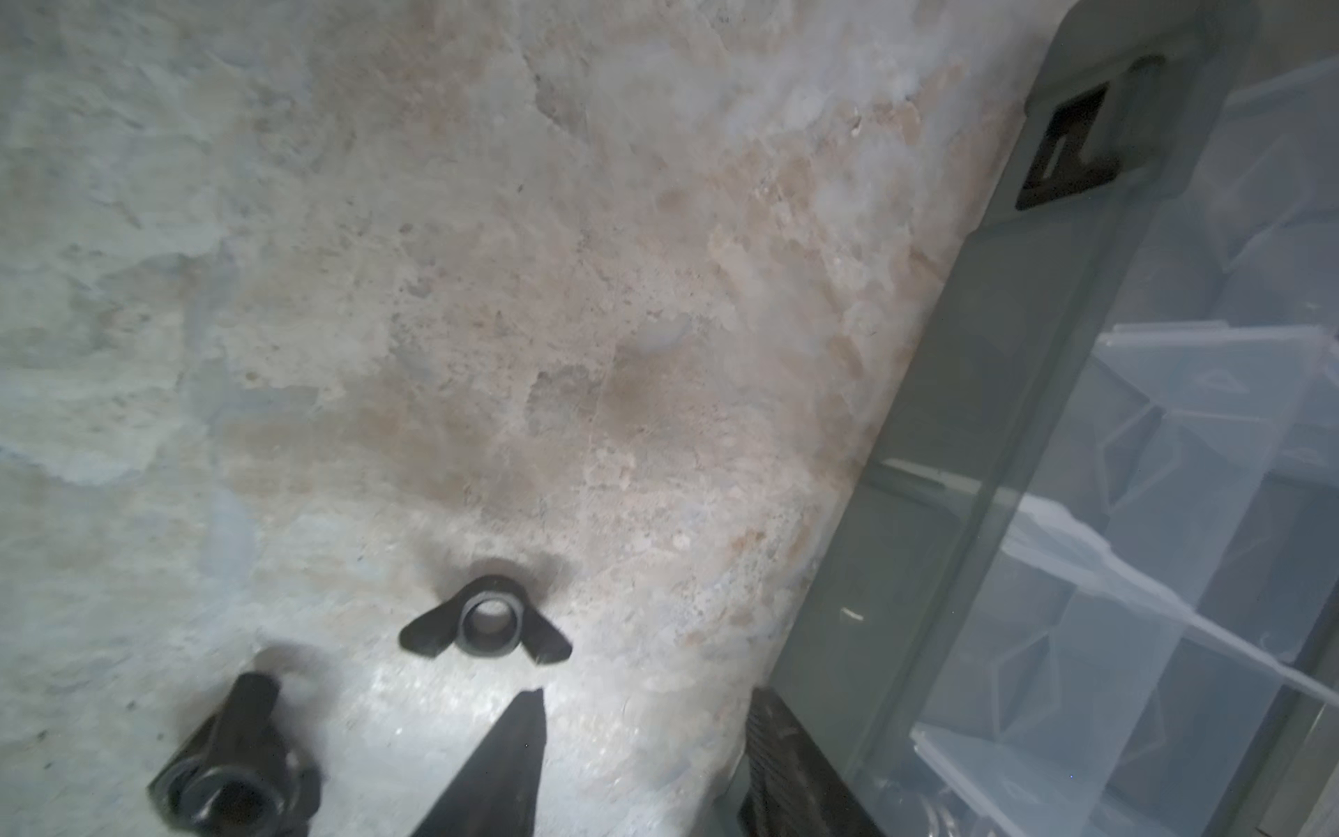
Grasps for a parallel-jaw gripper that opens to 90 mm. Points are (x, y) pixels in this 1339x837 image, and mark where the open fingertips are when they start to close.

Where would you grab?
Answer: [[393, 568], [569, 686]]

